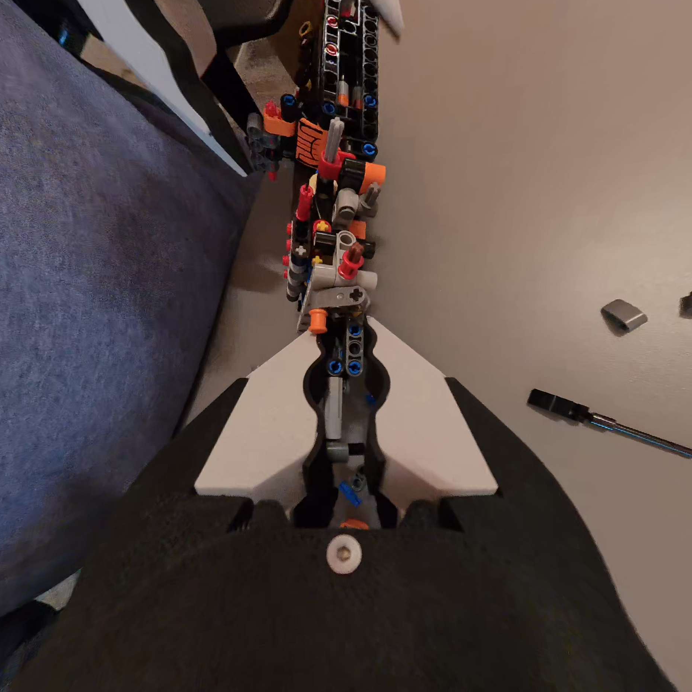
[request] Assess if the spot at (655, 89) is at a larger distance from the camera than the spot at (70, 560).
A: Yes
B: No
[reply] B
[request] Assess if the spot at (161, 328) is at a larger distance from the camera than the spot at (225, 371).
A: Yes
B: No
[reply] B
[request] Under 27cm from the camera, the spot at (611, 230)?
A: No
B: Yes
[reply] B
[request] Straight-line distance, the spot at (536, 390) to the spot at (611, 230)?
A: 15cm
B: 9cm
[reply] B
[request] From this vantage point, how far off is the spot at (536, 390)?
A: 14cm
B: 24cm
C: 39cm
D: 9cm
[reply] A
